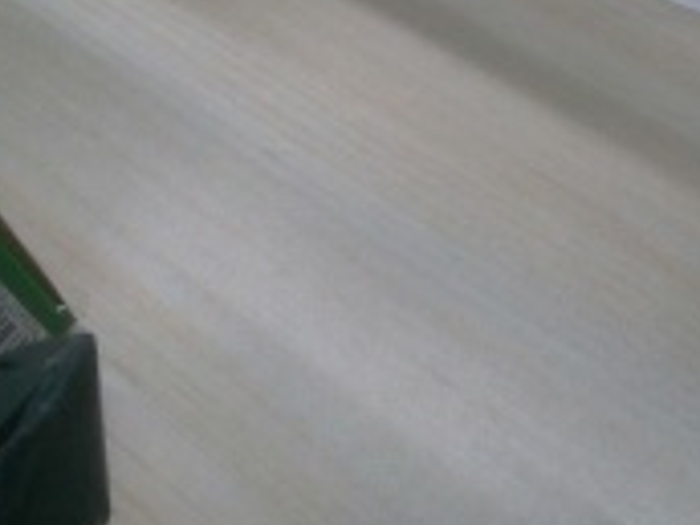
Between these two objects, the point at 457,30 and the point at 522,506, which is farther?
the point at 457,30

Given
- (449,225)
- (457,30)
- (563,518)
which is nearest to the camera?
(563,518)

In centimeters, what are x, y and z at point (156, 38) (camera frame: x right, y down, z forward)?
(-3.8, -4.4, 17.7)

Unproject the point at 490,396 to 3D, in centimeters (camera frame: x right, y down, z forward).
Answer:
(2.2, 2.2, 14.0)

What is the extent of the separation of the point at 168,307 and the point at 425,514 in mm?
55

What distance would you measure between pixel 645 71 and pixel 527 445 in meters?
0.079

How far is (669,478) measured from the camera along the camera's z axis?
5.25 inches

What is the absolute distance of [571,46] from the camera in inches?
6.83

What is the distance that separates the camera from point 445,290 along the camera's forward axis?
0.149 metres

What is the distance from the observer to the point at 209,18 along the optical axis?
0.179m

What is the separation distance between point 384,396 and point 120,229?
2.20 inches

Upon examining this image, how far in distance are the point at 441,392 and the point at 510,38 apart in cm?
7.5

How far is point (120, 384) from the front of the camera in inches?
5.60

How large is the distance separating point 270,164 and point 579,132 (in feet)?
0.187

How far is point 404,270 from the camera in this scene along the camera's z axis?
0.496 feet

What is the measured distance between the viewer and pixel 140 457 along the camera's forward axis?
0.447 feet

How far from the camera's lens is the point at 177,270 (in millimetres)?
152

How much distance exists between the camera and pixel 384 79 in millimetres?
171

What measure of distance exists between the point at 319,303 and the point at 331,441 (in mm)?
24

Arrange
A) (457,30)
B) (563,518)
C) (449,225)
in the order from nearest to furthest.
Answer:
(563,518), (449,225), (457,30)

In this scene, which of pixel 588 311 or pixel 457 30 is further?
pixel 457 30

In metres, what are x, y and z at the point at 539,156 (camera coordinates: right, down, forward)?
(0.034, -0.019, 0.162)

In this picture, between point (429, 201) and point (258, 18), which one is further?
point (258, 18)
